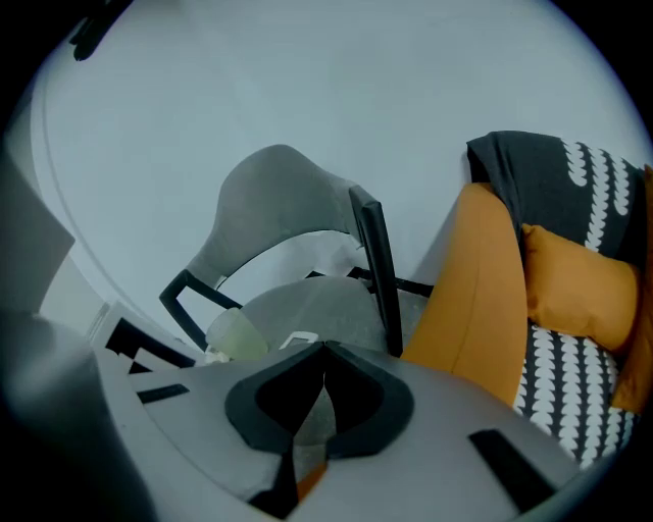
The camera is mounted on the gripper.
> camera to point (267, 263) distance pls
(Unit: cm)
84.7 centimeters
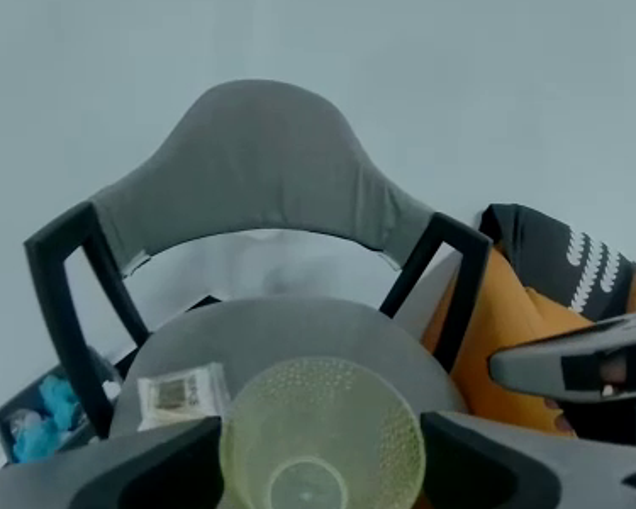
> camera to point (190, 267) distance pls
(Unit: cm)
85.3 centimeters
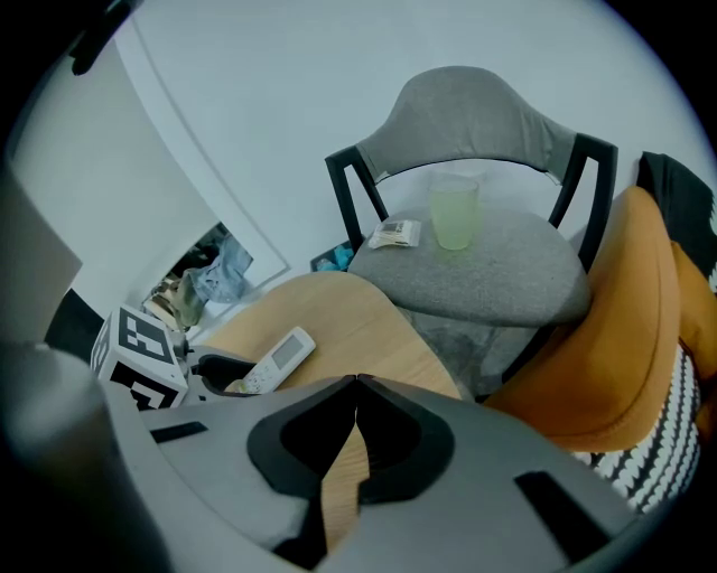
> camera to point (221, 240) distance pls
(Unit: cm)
102.1 centimeters
